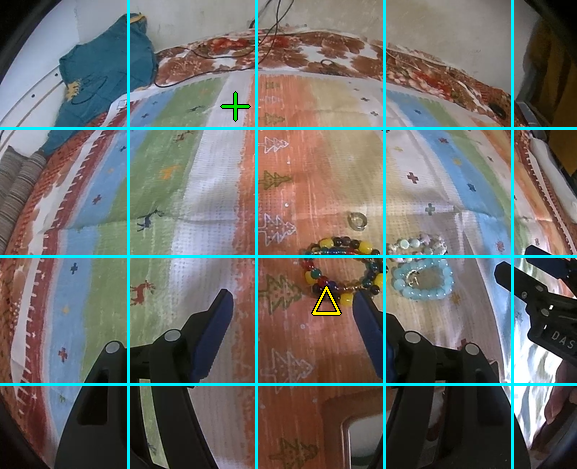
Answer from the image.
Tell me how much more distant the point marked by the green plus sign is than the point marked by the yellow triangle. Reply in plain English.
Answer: It's 13.1 centimetres deeper.
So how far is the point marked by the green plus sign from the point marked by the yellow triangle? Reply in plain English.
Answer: 32.9 centimetres
